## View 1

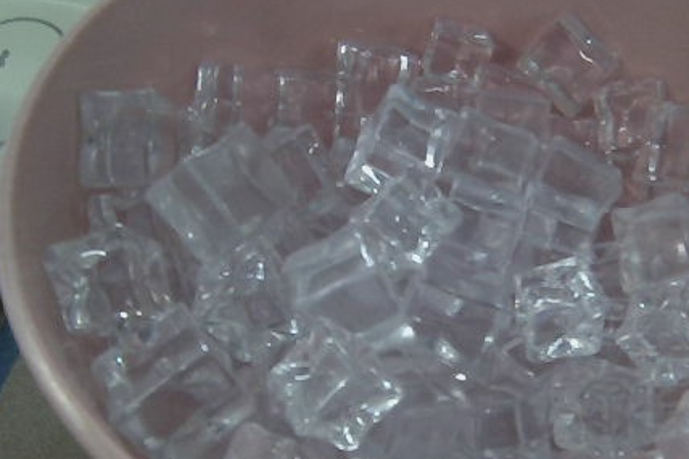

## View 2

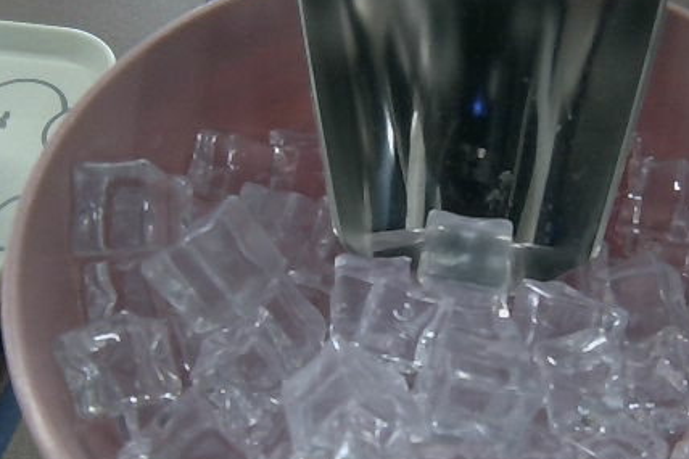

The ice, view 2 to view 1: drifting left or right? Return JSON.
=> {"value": "right"}
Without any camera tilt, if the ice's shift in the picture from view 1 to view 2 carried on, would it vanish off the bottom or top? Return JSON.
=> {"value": "bottom"}
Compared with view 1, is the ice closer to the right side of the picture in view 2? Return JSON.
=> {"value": "no"}
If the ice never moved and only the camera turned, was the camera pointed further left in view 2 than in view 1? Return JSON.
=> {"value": "no"}
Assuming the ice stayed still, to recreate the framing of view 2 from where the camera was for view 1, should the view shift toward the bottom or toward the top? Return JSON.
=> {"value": "toward the top"}
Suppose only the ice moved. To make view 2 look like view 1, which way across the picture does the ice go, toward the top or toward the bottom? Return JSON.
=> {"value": "toward the top"}
